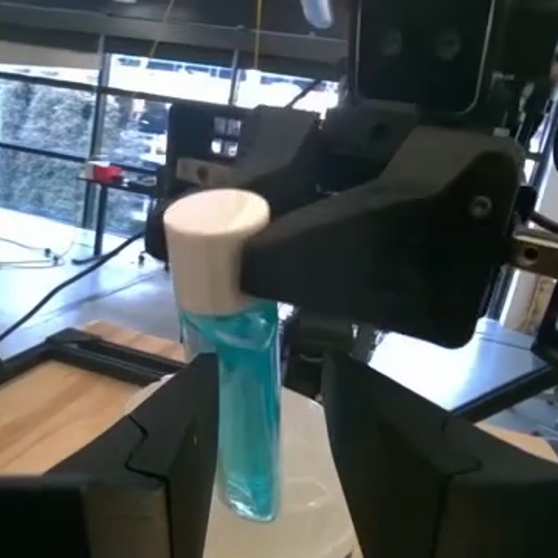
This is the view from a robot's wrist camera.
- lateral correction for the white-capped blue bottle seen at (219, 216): Left.
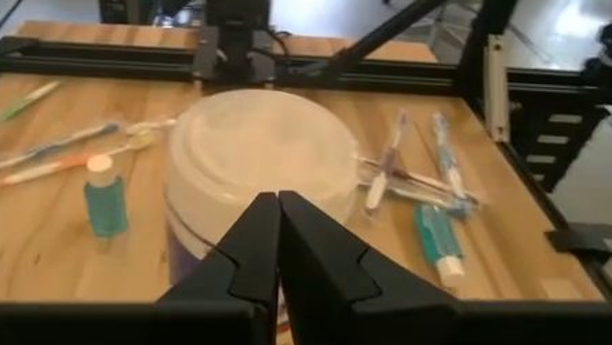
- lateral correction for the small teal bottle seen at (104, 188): Left.
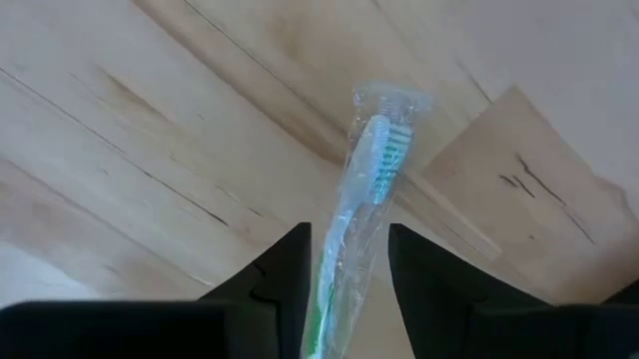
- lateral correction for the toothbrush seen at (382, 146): Right.
